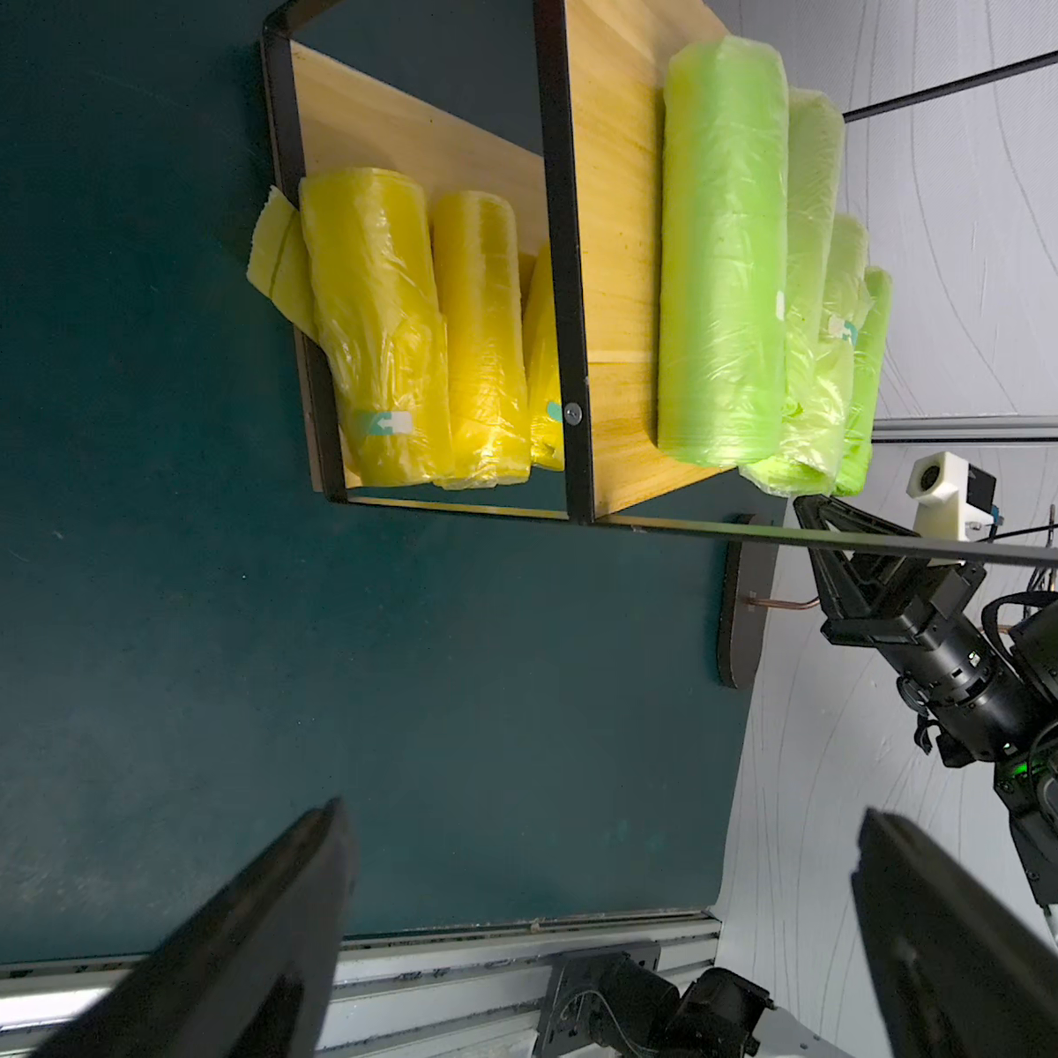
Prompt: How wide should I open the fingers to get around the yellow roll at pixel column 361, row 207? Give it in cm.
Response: 5.3 centimetres

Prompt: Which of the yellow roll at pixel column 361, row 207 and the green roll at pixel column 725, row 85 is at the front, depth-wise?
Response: the green roll

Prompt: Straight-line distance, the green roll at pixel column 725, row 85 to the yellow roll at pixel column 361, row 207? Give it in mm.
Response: 151 millimetres

